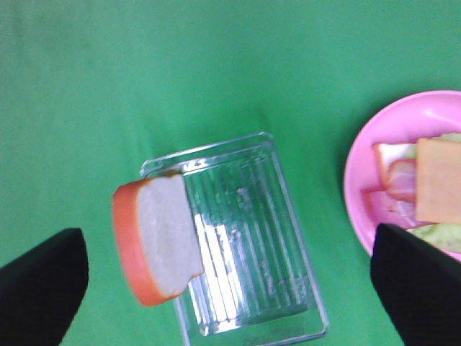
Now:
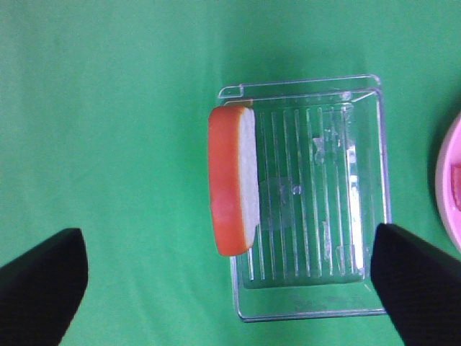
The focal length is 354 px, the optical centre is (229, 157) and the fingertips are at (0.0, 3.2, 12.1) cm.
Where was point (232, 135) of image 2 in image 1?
[130, 206]
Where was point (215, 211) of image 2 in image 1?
[126, 270]
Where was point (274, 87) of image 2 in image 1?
[188, 155]
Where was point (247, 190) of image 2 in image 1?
[161, 246]
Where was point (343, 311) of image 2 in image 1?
[284, 341]
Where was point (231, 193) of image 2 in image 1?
[135, 253]
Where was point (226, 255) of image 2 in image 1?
[148, 306]
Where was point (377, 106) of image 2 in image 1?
[275, 156]
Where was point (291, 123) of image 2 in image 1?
[217, 179]
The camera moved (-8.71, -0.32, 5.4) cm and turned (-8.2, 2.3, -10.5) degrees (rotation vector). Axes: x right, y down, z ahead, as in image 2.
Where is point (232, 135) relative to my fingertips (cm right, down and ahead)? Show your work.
Match in image 1: (130, 206)
Lens distortion: small
With the camera's turn undone = (130, 206) rotated by (8.2, -2.3, 10.5) degrees = (112, 135)
Parallax in x = 112 - 232 = -120 px
Pixels from centre = 112 - 229 = -117 px
Depth = (focal length · move right - pixels from centre · move ahead) / parallax = (354 · (-8.71) - (-117) · 5.4) / (-120) = (-3083.34 - (-631.8)) / (-120) = -2451.54 / (-120) = 20.4 cm
Right of the camera = (x - centre x) · depth / focal length = (232 - 229) · 20.4 / 354 = 0.2 cm
Down from the camera = (y - centre y) · depth / focal length = (135 - 157) · 20.4 / 354 = -1.3 cm
From the fingertips = (right, down, depth) - fingertips = (0.2, -1.3, 20.4) - (0.0, 3.2, 12.1) = (0.2, -4.5, 8.3) cm
If I closed now, would that point be between the fingertips? no
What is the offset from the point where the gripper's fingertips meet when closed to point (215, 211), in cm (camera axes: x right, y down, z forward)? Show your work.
Match in image 1: (126, 270)
Lens distortion: small
With the camera's turn undone = (126, 270) rotated by (8.2, -2.3, 10.5) degrees = (100, 196)
Parallax in x = 100 - 215 = -115 px
Pixels from centre = 100 - 229 = -129 px
Depth = (focal length · move right - pixels from centre · move ahead) / parallax = (354 · (-8.71) - (-129) · 5.4) / (-115) = (-3083.34 - (-696.6)) / (-115) = -2386.74 / (-115) = 20.8 cm
Right of the camera = (x - centre x) · depth / focal length = (215 - 229) · 20.8 / 354 = -0.8 cm
Down from the camera = (y - centre y) · depth / focal length = (211 - 157) · 20.8 / 354 = 3.2 cm
From the fingertips = (right, down, depth) - fingertips = (-0.8, 3.2, 20.8) - (0.0, 3.2, 12.1) = (-0.8, 0.0, 8.7) cm
If I closed now, would that point be between the fingertips? no
